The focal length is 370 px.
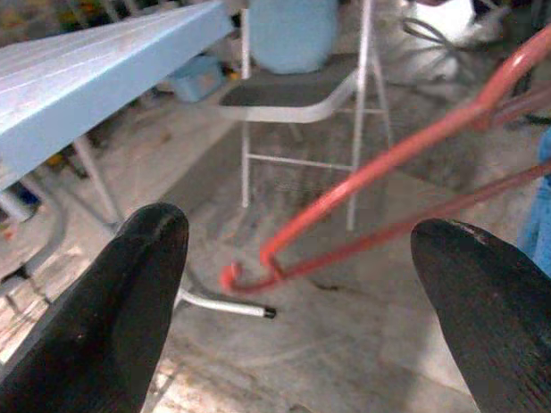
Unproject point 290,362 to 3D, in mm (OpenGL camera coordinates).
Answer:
(35, -364, -841)

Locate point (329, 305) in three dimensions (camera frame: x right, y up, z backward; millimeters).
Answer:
(137, -250, -914)

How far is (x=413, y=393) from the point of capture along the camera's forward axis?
73.3cm

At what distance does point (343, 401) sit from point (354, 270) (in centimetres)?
32.5

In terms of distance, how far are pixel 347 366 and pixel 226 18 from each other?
2.389 feet

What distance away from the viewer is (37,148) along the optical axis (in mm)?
354

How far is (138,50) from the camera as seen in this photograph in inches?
17.13

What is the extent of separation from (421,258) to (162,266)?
0.067m

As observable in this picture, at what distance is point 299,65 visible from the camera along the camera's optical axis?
102.9 centimetres

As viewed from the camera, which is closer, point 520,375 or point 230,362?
point 520,375

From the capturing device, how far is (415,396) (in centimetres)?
73.0

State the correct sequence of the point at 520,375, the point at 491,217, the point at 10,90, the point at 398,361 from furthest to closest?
1. the point at 491,217
2. the point at 398,361
3. the point at 10,90
4. the point at 520,375

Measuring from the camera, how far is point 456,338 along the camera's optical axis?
80 millimetres

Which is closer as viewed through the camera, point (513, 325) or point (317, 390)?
point (513, 325)

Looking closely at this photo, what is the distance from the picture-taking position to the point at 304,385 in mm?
799

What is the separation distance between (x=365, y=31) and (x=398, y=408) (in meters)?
0.887

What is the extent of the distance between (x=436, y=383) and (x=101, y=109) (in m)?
0.779

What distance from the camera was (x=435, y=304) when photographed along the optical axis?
9.0 cm

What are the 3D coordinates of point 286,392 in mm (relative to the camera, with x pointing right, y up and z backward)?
(24, -412, -799)

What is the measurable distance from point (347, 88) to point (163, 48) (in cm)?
58.7

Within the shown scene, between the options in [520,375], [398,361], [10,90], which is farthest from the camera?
[398,361]

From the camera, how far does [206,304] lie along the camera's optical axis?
2.993ft

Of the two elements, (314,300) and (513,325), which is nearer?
(513,325)
